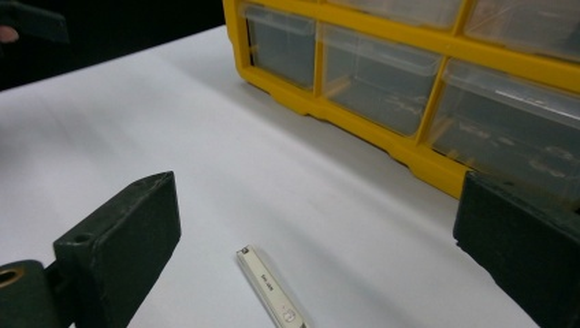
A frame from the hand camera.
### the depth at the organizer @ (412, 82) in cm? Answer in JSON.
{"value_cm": 24.3}

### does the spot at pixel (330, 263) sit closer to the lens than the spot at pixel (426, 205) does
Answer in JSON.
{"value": true}

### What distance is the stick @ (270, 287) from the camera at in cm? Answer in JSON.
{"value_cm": 19.1}

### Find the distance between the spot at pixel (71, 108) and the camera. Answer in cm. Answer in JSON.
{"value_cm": 37.4}

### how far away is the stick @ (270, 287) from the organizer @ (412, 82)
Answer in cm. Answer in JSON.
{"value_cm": 19.2}

